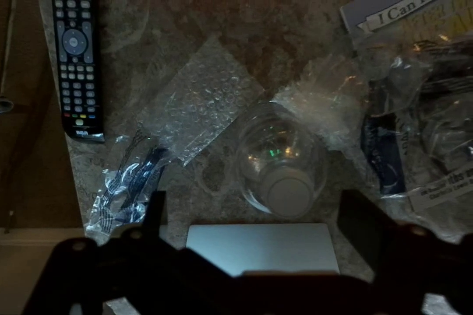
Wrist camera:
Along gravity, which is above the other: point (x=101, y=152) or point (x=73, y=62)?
point (x=73, y=62)
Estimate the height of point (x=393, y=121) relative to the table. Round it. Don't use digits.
six centimetres
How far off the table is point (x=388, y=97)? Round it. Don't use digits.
seven centimetres
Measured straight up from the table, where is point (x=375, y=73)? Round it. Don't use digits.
nine centimetres
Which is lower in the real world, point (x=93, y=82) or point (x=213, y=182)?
point (x=213, y=182)
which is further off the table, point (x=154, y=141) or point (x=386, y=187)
point (x=386, y=187)
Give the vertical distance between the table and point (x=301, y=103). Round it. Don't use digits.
six centimetres
